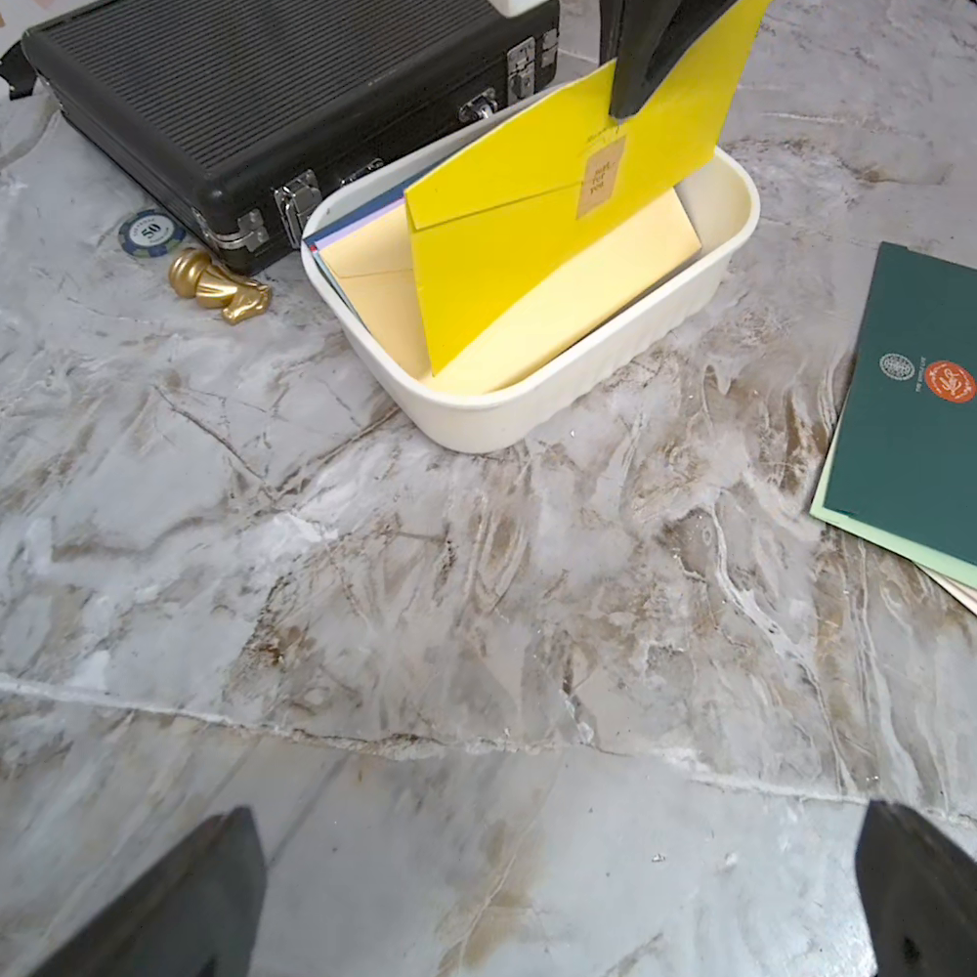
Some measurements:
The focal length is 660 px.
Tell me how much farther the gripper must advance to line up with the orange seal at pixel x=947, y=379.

around 32.0 cm

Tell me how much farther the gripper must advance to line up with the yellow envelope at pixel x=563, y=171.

around 25.5 cm

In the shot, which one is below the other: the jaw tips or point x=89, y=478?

the jaw tips

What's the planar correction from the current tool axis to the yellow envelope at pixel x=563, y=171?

right 0.1 cm, then up 6.7 cm

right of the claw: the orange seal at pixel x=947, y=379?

yes

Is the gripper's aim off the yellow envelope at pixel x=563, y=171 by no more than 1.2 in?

no

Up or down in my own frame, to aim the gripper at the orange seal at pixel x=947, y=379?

down

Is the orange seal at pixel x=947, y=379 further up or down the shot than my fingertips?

up

